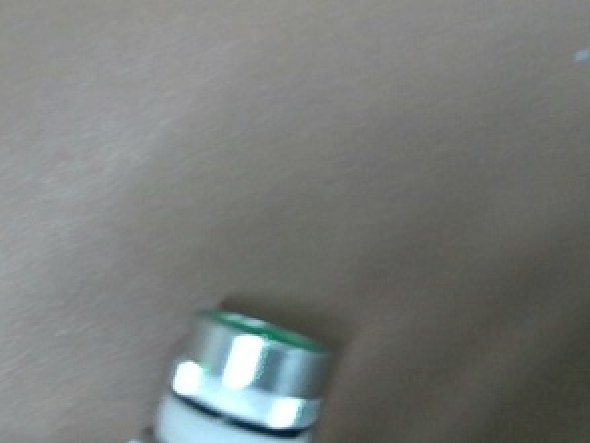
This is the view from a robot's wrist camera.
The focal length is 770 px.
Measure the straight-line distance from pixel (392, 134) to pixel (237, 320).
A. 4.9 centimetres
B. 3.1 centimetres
A
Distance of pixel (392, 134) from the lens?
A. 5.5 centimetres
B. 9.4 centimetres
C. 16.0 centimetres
C
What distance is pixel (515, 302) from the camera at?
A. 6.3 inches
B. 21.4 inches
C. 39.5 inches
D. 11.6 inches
A
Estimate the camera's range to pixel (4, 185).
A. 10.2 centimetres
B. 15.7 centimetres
B
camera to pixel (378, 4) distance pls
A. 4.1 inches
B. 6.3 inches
B
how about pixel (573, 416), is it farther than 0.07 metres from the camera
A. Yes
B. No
A
